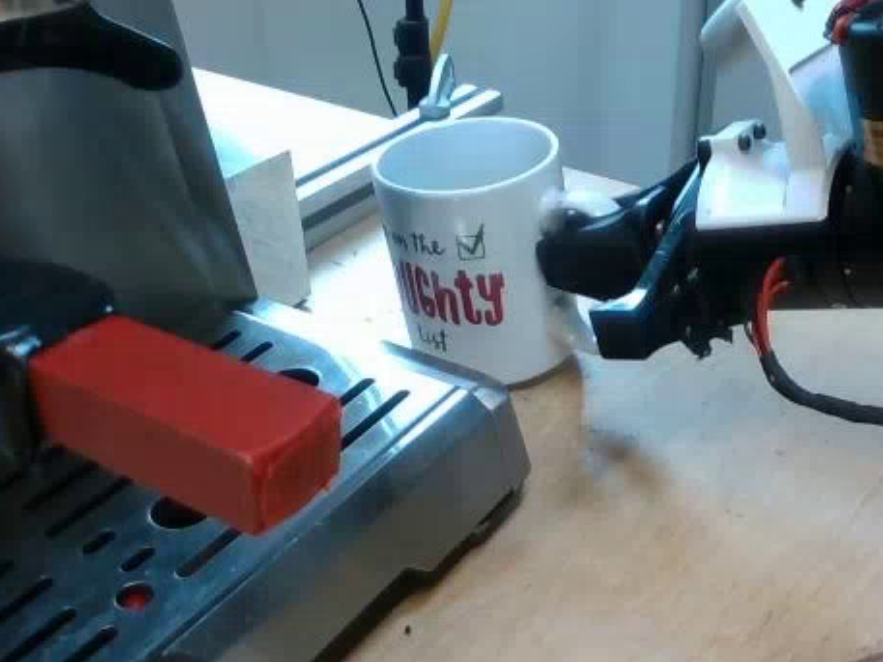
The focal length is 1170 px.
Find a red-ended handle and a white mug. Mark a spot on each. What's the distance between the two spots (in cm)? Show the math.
Red-ended handle: pixel (232, 439), depth ~ 17.0 cm
White mug: pixel (485, 292), depth ~ 49.0 cm
Offset in the image plane ~ 7.2 cm
Depth offset = 49.0 - 17.0 = 32.0 cm
Straight-line distance = sqrt(offset in the image plane**2 + depth offset**2) = sqrt(7.2**2 + 32.0**2) = 32.8 cm
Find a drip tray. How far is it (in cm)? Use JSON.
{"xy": [89, 574], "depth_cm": 34.5}
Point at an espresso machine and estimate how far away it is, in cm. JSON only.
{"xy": [134, 626], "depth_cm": 33.0}
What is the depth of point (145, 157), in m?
0.410
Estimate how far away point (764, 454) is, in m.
0.501
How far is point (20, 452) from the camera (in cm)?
19.0
